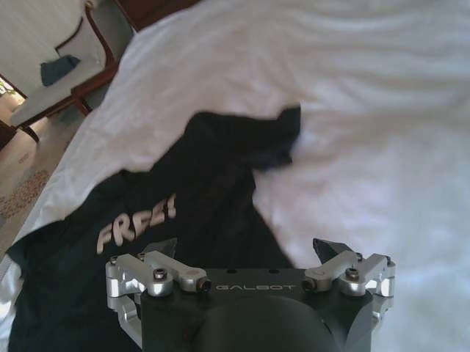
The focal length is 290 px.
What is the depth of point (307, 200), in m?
0.396
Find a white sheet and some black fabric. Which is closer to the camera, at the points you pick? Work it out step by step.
White sheet: pixel (376, 70), depth ≈ 48.7 cm
Black fabric: pixel (54, 70), depth ≈ 328.4 cm
Compare the depths: 48.7 < 328.4
Answer: white sheet
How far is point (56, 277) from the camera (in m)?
0.523
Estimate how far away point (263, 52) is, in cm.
69.5
